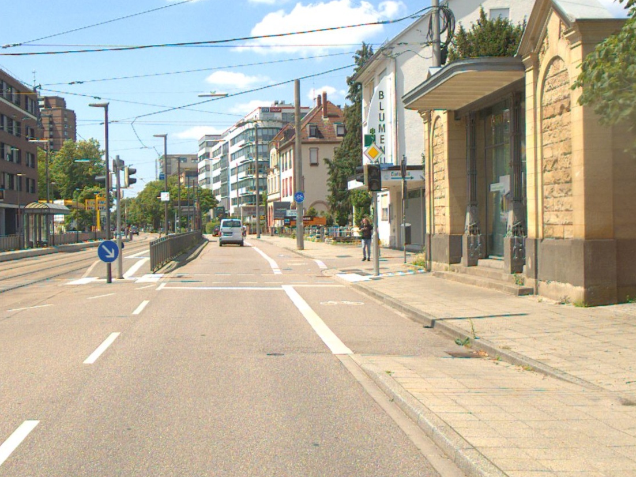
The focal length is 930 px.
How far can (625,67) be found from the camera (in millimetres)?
11308

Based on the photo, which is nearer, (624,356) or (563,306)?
(624,356)

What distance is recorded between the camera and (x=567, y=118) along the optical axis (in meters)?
16.8

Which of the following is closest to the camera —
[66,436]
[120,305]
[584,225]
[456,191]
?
[66,436]

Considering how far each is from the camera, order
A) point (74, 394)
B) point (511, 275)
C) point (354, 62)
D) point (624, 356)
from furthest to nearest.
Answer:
point (354, 62) > point (511, 275) > point (624, 356) > point (74, 394)

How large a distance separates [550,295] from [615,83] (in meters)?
7.22

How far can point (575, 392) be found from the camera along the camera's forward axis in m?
8.64

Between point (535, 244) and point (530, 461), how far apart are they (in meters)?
12.6

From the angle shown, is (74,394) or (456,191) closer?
(74,394)

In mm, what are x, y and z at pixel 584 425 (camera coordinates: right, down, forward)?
(1966, 1321, 7116)

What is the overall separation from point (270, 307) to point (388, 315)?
262 cm

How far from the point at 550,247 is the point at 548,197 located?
0.90 meters

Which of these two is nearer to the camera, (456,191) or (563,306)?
(563,306)

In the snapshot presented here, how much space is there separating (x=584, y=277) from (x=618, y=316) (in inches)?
54.6

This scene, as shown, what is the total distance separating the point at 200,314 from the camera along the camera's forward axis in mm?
16795

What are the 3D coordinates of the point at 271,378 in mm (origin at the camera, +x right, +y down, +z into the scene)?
(-484, 1382, 9668)

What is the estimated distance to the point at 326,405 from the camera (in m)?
8.20

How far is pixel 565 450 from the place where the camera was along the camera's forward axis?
6345mm

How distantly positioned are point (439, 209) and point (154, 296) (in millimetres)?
9168

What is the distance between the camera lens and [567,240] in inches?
666

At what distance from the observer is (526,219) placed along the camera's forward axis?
65.2 feet

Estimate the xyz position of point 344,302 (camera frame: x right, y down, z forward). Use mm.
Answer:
(556, 1294, 19977)

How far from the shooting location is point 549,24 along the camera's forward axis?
1733 centimetres
